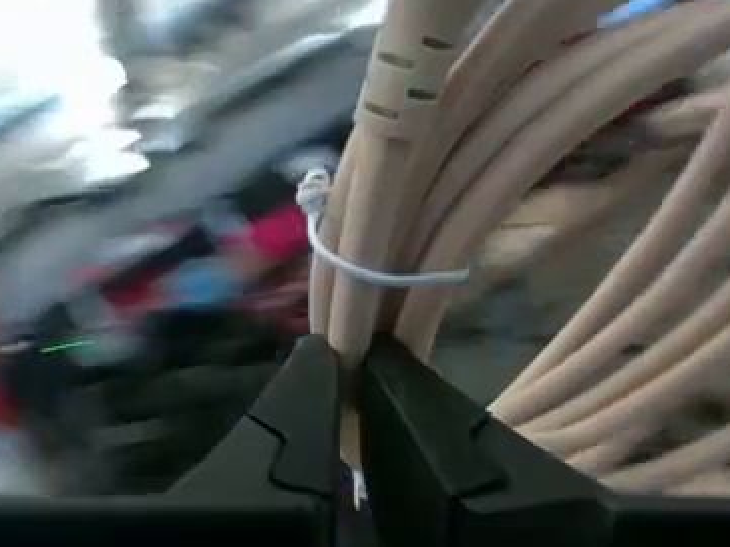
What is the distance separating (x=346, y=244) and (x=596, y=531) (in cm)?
6.9

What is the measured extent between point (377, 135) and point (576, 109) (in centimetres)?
3.2

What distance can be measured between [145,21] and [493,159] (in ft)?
12.223

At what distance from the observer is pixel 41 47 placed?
123.18 inches

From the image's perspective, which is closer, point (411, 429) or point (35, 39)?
point (411, 429)

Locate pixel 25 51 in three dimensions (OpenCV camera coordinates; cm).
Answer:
(-173.6, -113.7, 307.9)

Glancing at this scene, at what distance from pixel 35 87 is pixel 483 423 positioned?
382.6cm

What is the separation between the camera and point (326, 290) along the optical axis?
4.31 inches

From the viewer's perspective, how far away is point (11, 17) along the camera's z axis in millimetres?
2876

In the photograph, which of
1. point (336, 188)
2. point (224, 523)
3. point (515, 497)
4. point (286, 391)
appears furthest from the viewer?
point (336, 188)

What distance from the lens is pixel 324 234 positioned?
10.9cm

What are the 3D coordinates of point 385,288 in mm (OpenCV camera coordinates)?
(3, 2, 107)

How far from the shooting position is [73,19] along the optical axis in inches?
122.15

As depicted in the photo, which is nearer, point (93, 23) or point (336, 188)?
point (336, 188)

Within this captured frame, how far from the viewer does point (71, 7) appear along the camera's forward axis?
3032 millimetres

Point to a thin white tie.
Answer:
(393, 274)

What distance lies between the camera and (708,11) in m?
0.106

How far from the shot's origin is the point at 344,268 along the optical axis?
0.337ft
